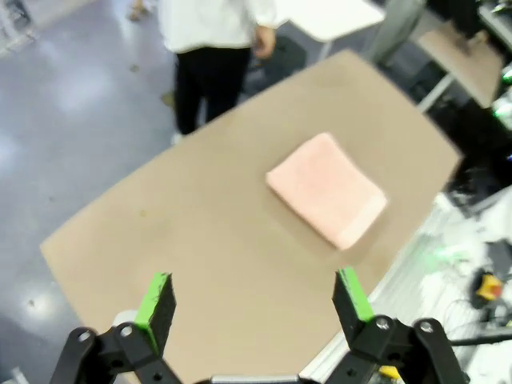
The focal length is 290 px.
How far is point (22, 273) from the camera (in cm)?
122.8
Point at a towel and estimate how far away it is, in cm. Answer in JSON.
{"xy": [318, 182], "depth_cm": 66.3}
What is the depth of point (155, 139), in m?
1.698
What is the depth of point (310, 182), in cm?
66.0
